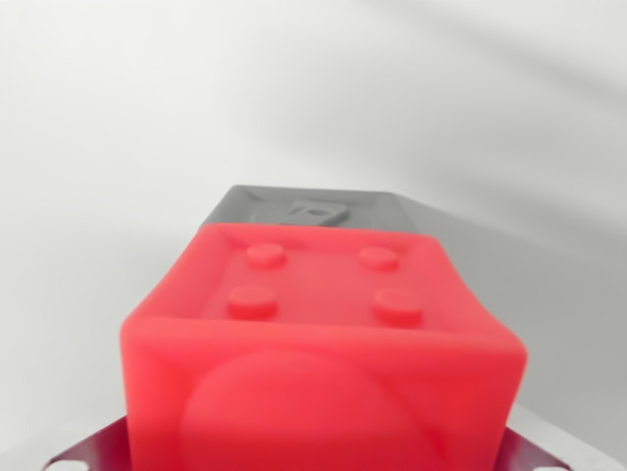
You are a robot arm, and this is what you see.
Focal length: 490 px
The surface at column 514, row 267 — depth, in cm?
About 17.3 centimeters
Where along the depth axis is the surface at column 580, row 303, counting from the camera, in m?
About 0.177 meters
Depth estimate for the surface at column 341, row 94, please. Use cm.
About 15.6 centimeters
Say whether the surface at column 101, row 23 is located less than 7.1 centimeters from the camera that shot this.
No
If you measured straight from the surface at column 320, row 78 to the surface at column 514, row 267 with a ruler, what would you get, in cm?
About 9.2 centimeters
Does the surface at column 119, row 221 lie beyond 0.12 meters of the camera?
Yes
